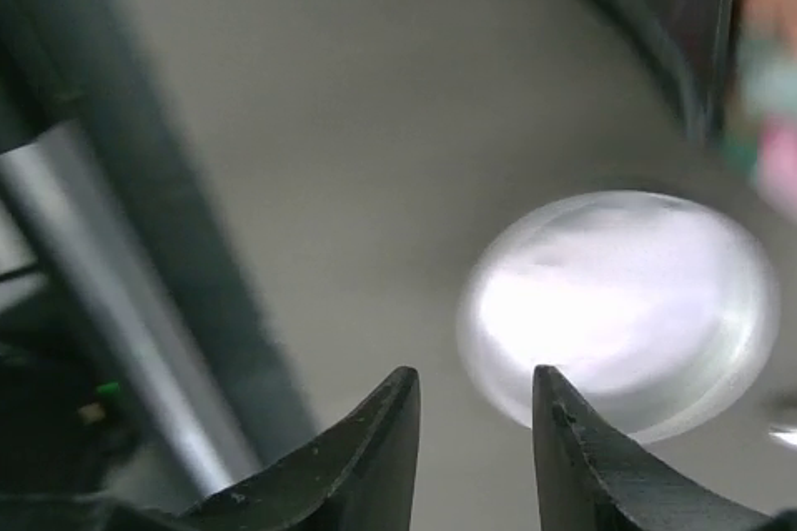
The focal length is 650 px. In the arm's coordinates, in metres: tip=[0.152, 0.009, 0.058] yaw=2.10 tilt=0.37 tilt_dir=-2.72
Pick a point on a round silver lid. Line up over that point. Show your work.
Round silver lid: at (636, 292)
Spot straight below the gripper: (469, 282)
Error right in the image ≈ 0.050 m
Error up in the image ≈ -0.003 m
Image right, in the arm's axes = (cos(yaw), sin(yaw)) = (cos(2.10), sin(2.10)) = (-0.505, 0.863)
Image up, in the arm's axes = (-sin(yaw), cos(yaw)) = (-0.863, -0.505)
Move = error right × image right + error up × image up = 0.050 × (-0.505, 0.863) + (-0.003) × (-0.863, -0.505) = (-0.023, 0.045) m
Target = tip + move = (0.152, 0.009) + (-0.023, 0.045) = (0.129, 0.054) m
Distance to move = √((-0.023)² + 0.045²) = 0.051 m
Already lined up (within 0.02 m)? 0.051 ≥ 0.02, so no
